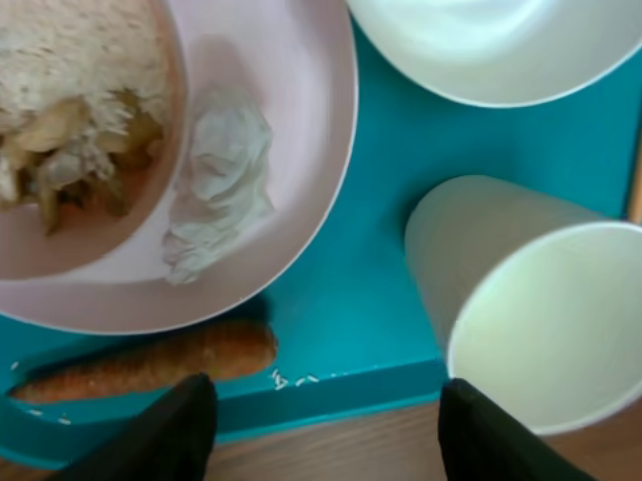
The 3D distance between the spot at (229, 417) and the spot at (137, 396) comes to 4.9 centimeters.
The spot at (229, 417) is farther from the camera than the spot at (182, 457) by 15.3 centimeters.
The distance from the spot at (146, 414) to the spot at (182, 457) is 1.1 centimeters.
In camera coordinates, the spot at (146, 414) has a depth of 7.2 centimeters.
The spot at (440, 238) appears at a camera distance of 15.4 centimeters.
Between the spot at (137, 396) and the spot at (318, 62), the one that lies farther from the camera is the spot at (137, 396).
